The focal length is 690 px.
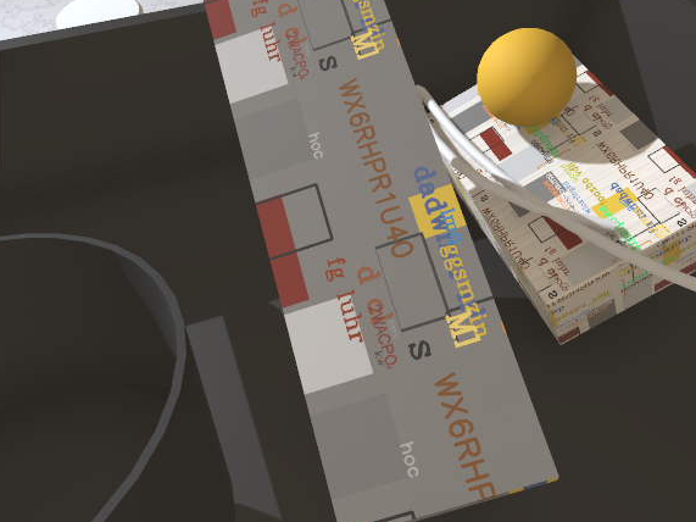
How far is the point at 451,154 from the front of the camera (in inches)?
16.25

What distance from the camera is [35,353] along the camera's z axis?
1.052 feet

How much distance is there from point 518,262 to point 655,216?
7.4 cm

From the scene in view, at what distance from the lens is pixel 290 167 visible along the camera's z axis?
228 mm

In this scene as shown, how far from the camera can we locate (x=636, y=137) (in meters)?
0.389

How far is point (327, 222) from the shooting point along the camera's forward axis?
0.726 feet

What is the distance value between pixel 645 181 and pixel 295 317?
0.809ft

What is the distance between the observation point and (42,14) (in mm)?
2277

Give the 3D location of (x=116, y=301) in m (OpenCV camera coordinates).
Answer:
(-0.098, 0.017, 0.292)

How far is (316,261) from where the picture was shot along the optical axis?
0.717ft

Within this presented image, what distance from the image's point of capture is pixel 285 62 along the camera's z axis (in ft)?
0.783

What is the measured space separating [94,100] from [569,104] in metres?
0.301

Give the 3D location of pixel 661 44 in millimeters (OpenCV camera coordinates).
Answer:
(213, -147, 464)

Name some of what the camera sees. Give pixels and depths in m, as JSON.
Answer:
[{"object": "box", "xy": [365, 234], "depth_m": 0.218}, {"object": "ball", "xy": [527, 77], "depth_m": 0.376}]
